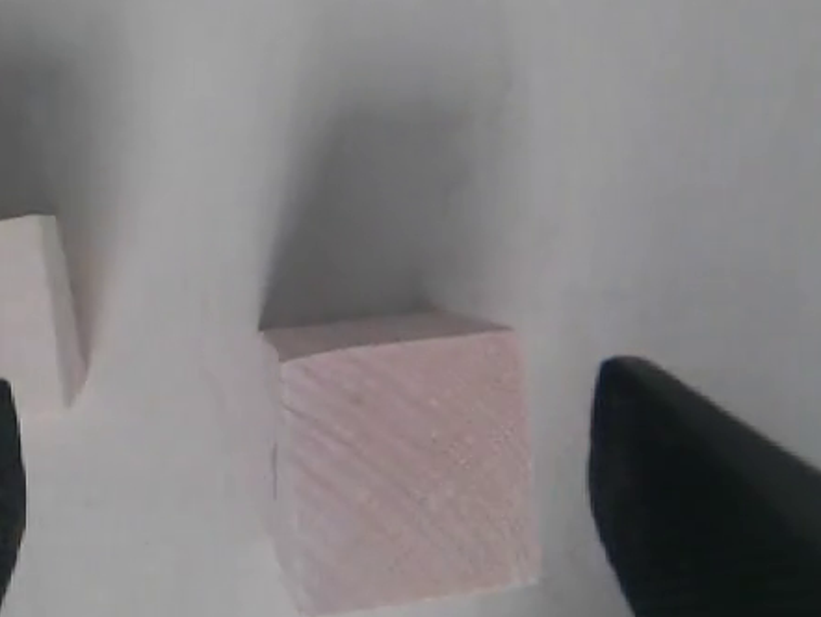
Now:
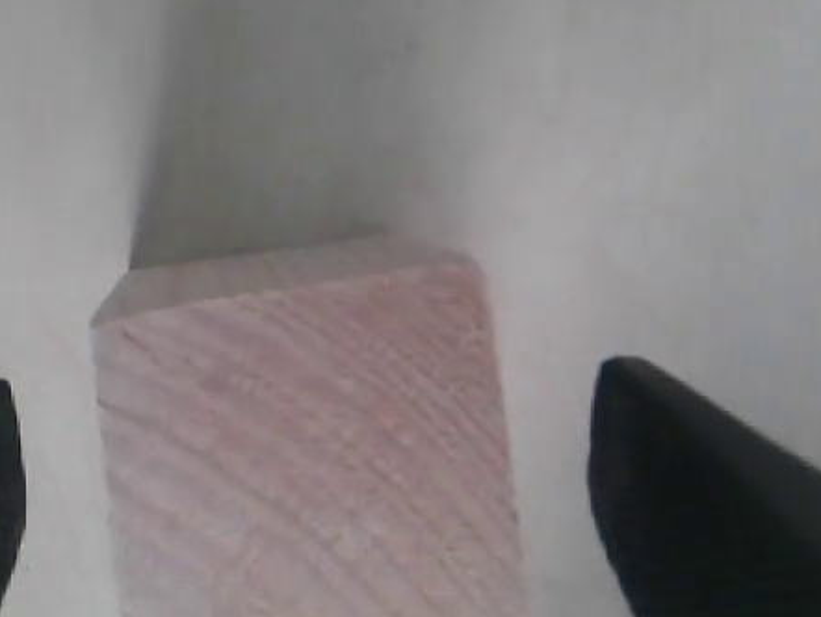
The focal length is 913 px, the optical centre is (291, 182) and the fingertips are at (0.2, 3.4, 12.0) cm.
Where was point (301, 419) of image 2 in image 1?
[406, 424]
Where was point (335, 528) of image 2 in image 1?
[425, 492]
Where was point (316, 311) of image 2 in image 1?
[417, 357]
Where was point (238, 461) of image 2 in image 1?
[369, 448]
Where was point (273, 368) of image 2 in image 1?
[391, 392]
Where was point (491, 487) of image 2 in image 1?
[519, 471]
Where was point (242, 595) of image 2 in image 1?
[369, 531]
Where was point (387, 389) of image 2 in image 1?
[458, 408]
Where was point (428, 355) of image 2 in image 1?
[483, 387]
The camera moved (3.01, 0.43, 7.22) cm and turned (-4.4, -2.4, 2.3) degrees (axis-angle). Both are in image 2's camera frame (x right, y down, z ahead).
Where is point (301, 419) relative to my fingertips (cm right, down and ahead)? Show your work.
In image 1: (406, 424)
Lens distortion: small
With the camera's turn undone = (406, 424) rotated by (4.4, 2.4, -2.3) degrees = (451, 346)
Disparity in x = 451 - 301 = 150 px
Pixels from centre = 451 - 291 = 160 px
Depth = (focal length * move right - pixels from centre * move ahead) / disparity = (913 * 3.01 - 160 * 7.22) / 150 = (2748.13 - 1155.2) / 150 = 1592.93 / 150 = 10.6 cm
Right of the camera = (x - centre x) * depth / focal length = (301 - 291) * 10.6 / 913 = 0.1 cm
Down from the camera = (y - centre y) * depth / focal length = (419 - 182) * 10.6 / 913 = 2.8 cm
From the fingertips = (right, down, depth) - fingertips = (0.1, 2.8, 10.6) - (0.2, 3.4, 12.0) = (-0.1, -0.6, -1.4) cm
Between the fingers? maybe
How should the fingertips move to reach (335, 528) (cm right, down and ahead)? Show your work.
In image 1: (425, 492)
Lens distortion: small
With the camera's turn undone = (425, 492) rotated by (4.4, 2.4, -2.3) degrees = (472, 411)
Disparity in x = 472 - 335 = 137 px
Pixels from centre = 472 - 291 = 181 px
Depth = (focal length * move right - pixels from centre * move ahead) / disparity = (913 * 3.01 - 181 * 7.22) / 137 = (2748.13 - 1306.82) / 137 = 1441.31 / 137 = 10.5 cm
Right of the camera = (x - centre x) * depth / focal length = (335 - 291) * 10.5 / 913 = 0.5 cm
Down from the camera = (y - centre y) * depth / focal length = (528 - 182) * 10.5 / 913 = 4.0 cm
From the fingertips = (right, down, depth) - fingertips = (0.5, 4.0, 10.5) - (0.2, 3.4, 12.0) = (0.3, 0.6, -1.5) cm
Between the fingers? yes
